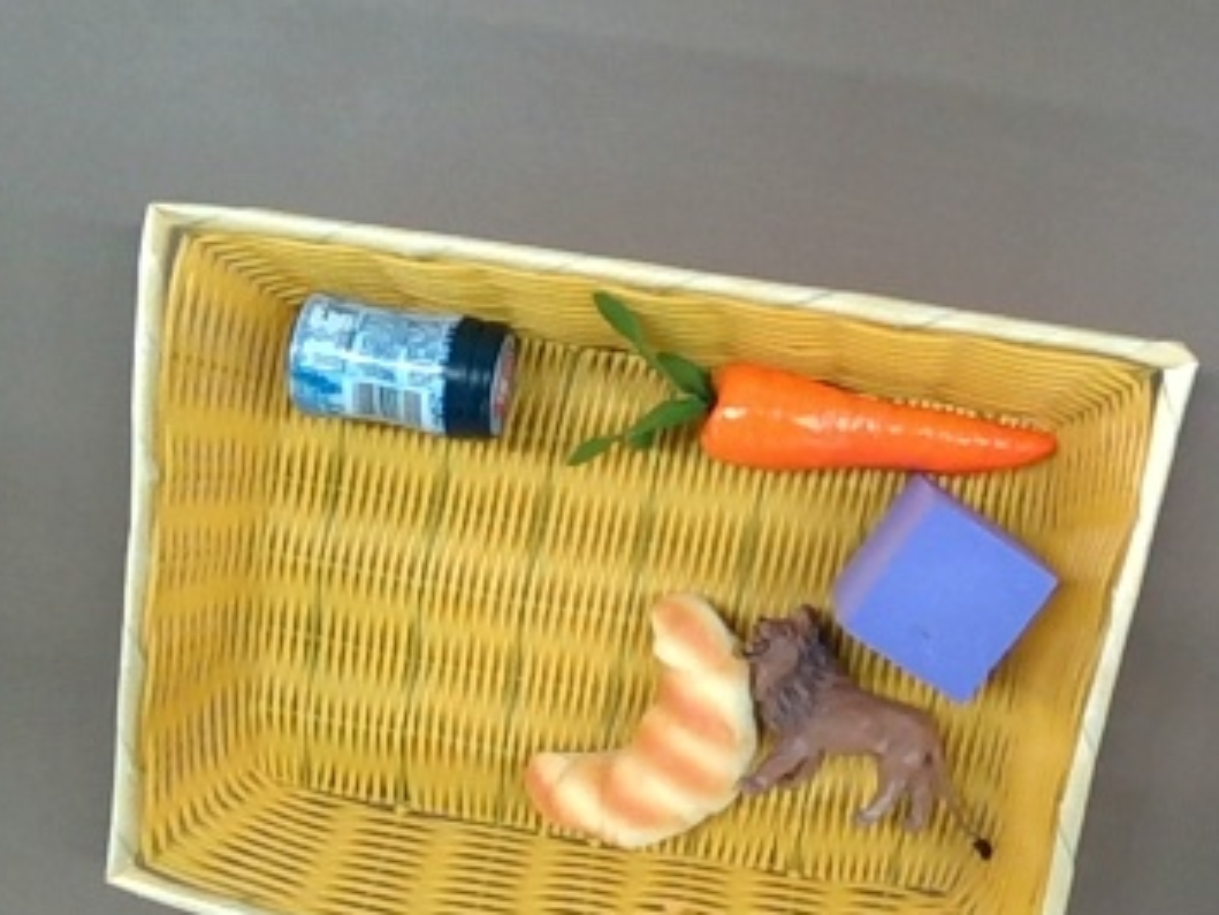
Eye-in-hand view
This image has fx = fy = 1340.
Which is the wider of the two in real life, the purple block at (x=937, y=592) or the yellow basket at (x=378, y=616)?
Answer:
yellow basket
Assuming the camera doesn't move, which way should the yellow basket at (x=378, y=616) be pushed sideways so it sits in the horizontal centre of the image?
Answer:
right
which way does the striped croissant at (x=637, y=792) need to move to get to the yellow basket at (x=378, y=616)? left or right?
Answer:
left
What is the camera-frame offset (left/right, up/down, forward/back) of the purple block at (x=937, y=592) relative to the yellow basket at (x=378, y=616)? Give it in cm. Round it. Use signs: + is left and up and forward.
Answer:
(-24, 1, -7)
